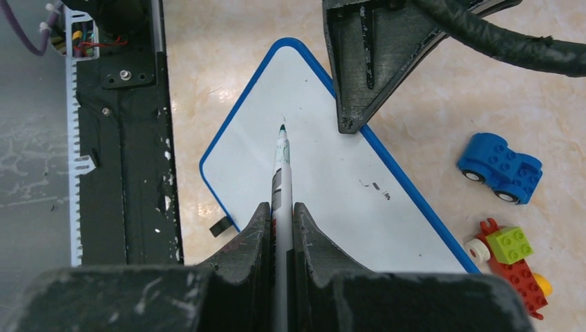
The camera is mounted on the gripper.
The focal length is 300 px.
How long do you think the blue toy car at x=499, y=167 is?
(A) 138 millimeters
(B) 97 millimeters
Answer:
B
